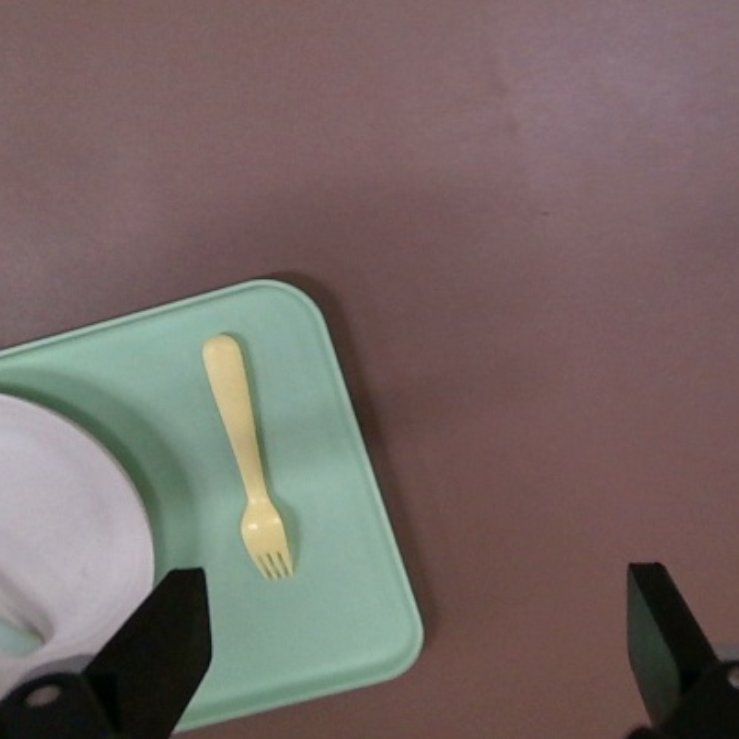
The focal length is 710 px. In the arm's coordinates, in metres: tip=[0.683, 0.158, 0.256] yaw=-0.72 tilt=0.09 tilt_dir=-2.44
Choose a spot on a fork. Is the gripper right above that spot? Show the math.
Fork: at (263, 532)
Going straight down, the gripper lands at: (448, 329)
Offset right in the picture ≈ -0.114 m
Offset up in the picture ≈ -0.124 m
Picture right, in the arm's axes = (cos(yaw), sin(yaw)) = (cos(-0.72), sin(-0.72)) = (0.752, -0.659)
Picture up, in the arm's axes = (-sin(yaw), cos(yaw)) = (0.659, 0.752)
Move = offset right · picture right + offset up · picture up = -0.114 · (0.752, -0.659) + (-0.124) · (0.659, 0.752) = (-0.167, -0.018) m
Goal = tip + move = (0.683, 0.158) + (-0.167, -0.018) = (0.516, 0.140) m
Length of the move = √((-0.167)² + (-0.018)²) = 0.168 m
Lined up (within 0.02 m)? 0.168 ≥ 0.02, so no
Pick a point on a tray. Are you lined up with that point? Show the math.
Tray: at (333, 629)
Going straight down, the gripper lands at: (448, 329)
Offset right in the picture ≈ -0.077 m
Offset up in the picture ≈ -0.196 m
Picture right, in the arm's axes = (cos(yaw), sin(yaw)) = (cos(-0.72), sin(-0.72)) = (0.752, -0.659)
Picture up, in the arm's axes = (-sin(yaw), cos(yaw)) = (0.659, 0.752)
Move = offset right · picture right + offset up · picture up = -0.077 · (0.752, -0.659) + (-0.196) · (0.659, 0.752) = (-0.187, -0.097) m
Goal = tip + move = (0.683, 0.158) + (-0.187, -0.097) = (0.496, 0.061) m
Length of the move = √((-0.187)² + (-0.097)²) = 0.211 m
Lined up (within 0.02 m)? 0.211 ≥ 0.02, so no
